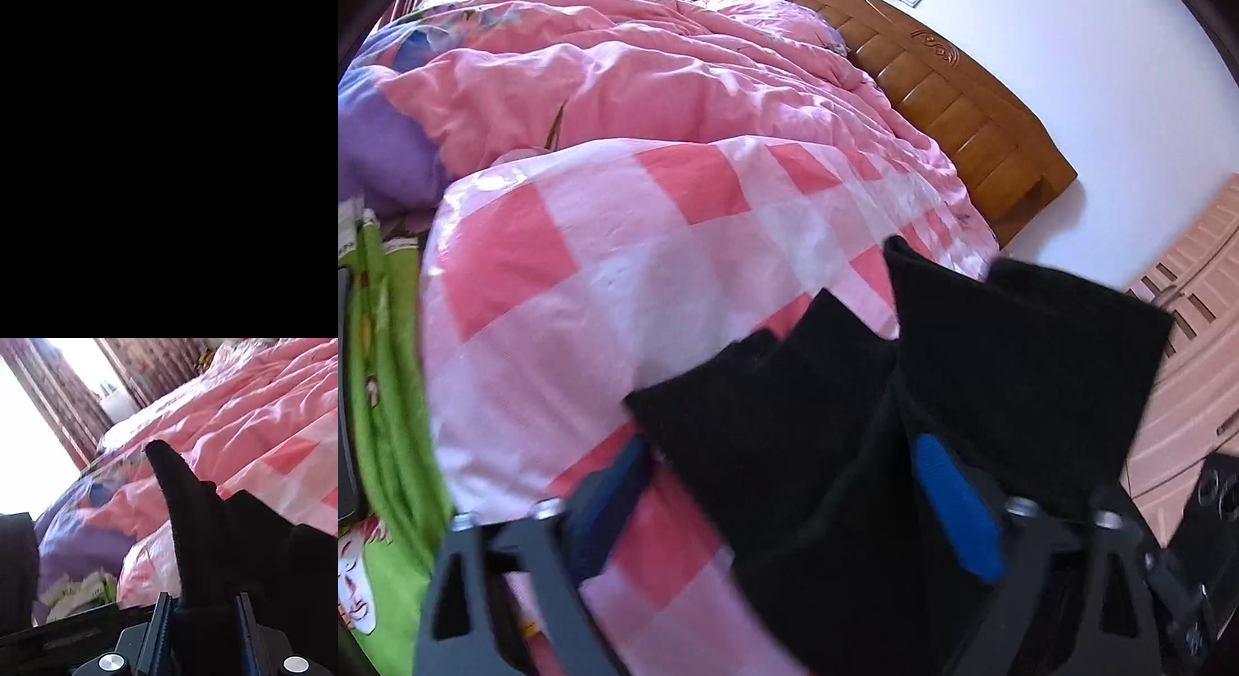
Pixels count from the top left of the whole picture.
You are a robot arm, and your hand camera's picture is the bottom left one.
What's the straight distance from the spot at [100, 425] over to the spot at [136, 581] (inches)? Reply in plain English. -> The spot at [100, 425] and the spot at [136, 581] sit about 141.2 in from each other.
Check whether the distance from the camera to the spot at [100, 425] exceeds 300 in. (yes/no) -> No
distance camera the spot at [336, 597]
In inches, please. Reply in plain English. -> Looking through the camera, the spot at [336, 597] is about 6.3 in away.
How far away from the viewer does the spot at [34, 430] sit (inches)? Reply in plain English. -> The spot at [34, 430] appears at a camera distance of 138.0 in.
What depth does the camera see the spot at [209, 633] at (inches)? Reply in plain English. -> In this image, the depth of the spot at [209, 633] is roughly 4.5 in.
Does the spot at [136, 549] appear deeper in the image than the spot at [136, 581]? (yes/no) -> Yes
